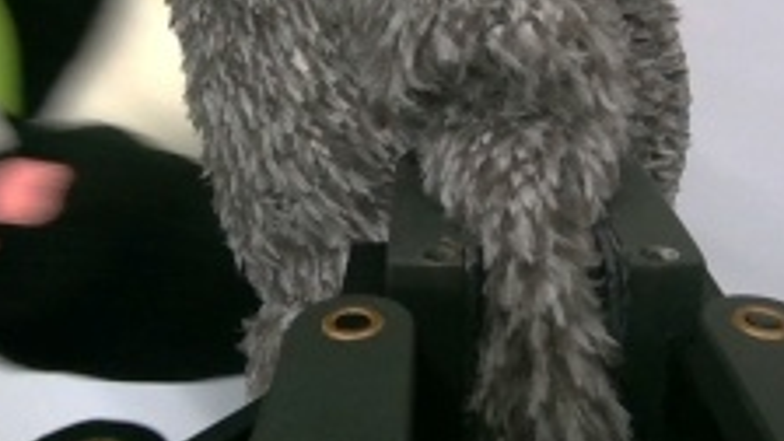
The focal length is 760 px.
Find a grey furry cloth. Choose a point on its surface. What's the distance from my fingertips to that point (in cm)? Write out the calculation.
Where the fingertips would meet: pixel (510, 201), depth ≈ 11.2 cm
Grey furry cloth: pixel (421, 8), depth ≈ 9.5 cm
Ahead = object depth − fingertip depth = 9.5 − 11.2 = -1.7 cm
Right of the fingertips ≈ -1.2 cm
Down from the fingertips ≈ -2.5 cm
Straight-line distance = √(ahead² + right² + down²) = √((-1.7)² + (-1.2)² + (-2.5)²) = 3.3 cm
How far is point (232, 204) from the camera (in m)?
0.119
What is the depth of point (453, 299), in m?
0.078
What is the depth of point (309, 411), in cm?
6.1
